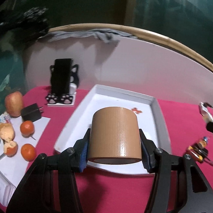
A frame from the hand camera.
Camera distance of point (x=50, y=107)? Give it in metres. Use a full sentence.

Measured from the camera, point (x=50, y=107) is 0.317 metres away.

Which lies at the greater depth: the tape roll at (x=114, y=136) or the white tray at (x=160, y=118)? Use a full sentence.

Checking the tape roll at (x=114, y=136) against the white tray at (x=160, y=118), the farther from the camera turns out to be the white tray.

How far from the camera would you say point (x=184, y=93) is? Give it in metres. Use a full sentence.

Point (x=184, y=93) lies at roughly 0.425 metres from the camera.

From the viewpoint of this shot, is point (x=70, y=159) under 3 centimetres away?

No.

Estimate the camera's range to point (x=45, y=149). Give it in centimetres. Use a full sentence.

The camera is separated from point (x=45, y=149) by 19.8 centimetres.

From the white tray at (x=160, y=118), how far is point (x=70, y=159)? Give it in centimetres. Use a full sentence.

The distance separating the white tray at (x=160, y=118) and point (x=70, y=159) is roughly 30.1 centimetres.

